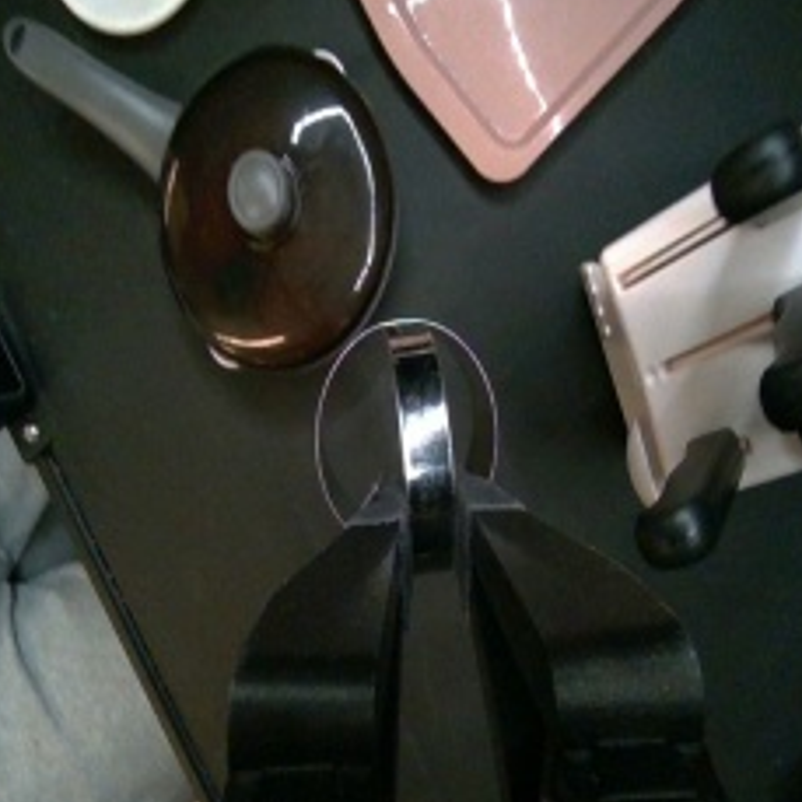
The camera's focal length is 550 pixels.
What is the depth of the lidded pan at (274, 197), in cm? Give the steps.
Real size ≈ 9.2 cm
Edges: (163, 193), (339, 72)
Apparent size = √((339 - 163)² + (193 - 72)²) = 214 px
Distance = focal length · real size / apparent size = 550 · 9.2 / 214 = 23.6 cm
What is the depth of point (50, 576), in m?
0.513
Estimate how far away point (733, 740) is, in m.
0.278
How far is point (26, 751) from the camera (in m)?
0.445
